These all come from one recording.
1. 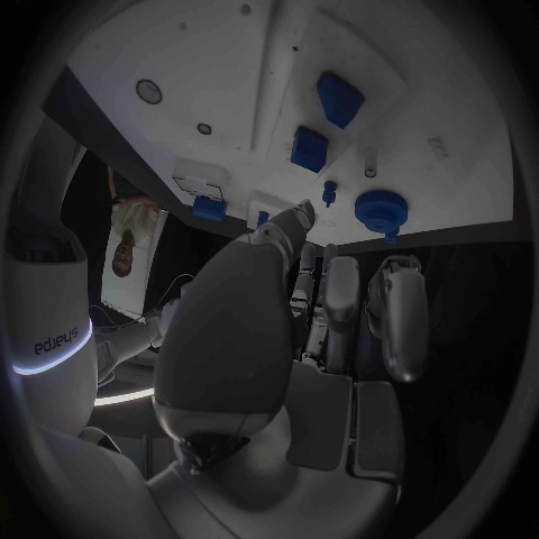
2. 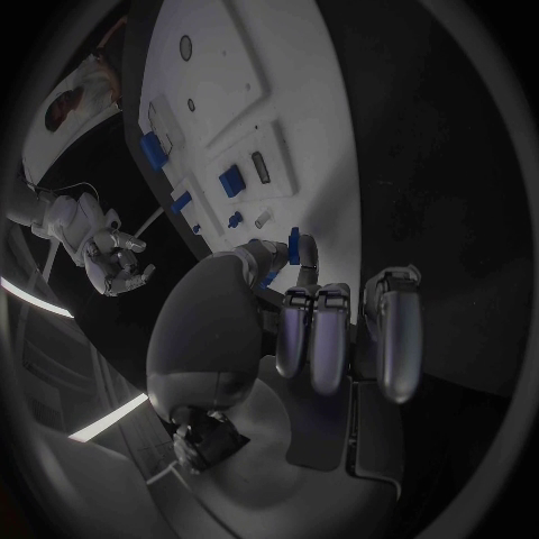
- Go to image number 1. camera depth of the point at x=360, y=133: 76 mm
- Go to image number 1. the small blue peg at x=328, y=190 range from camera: 140 mm
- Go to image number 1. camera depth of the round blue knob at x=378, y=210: 127 mm
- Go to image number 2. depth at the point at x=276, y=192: 128 mm
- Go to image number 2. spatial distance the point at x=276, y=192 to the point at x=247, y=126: 55 mm
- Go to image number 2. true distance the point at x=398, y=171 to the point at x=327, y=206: 60 mm
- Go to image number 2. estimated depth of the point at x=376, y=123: 62 mm
